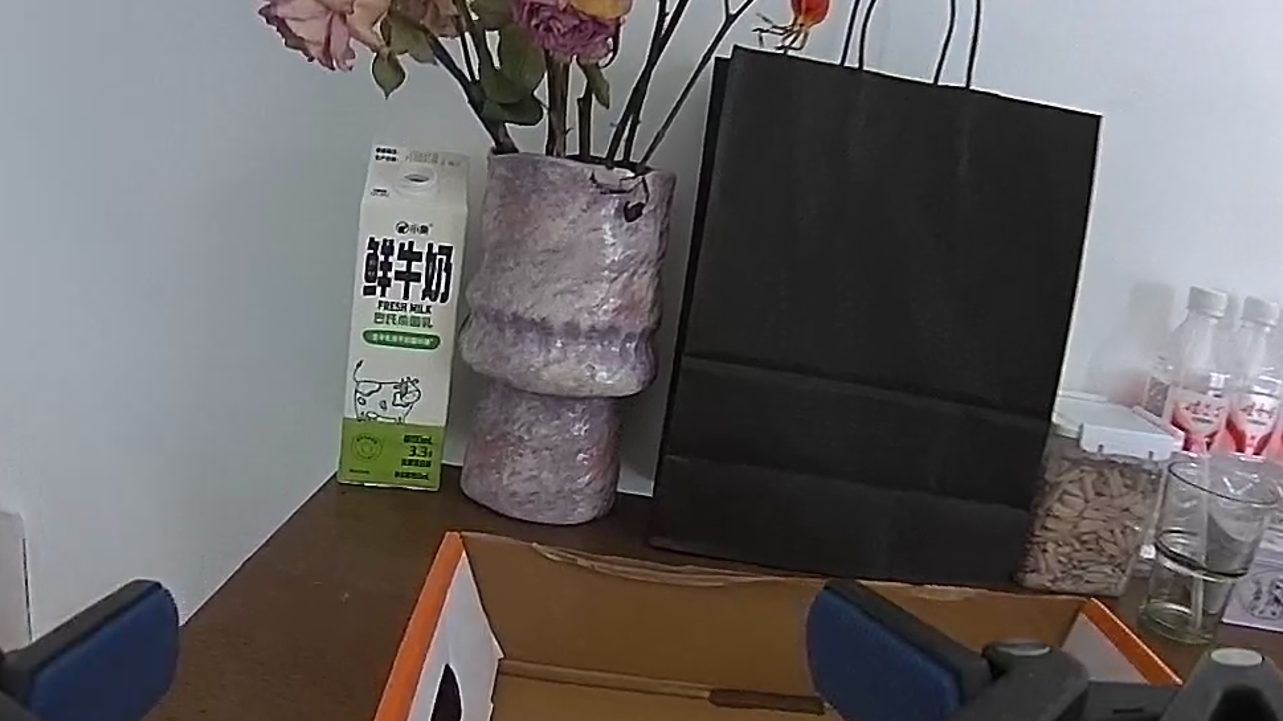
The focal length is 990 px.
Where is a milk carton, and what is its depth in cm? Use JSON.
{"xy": [411, 245], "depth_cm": 66.2}
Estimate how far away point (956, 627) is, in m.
0.441
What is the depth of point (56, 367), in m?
0.845
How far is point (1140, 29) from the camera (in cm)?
62.0
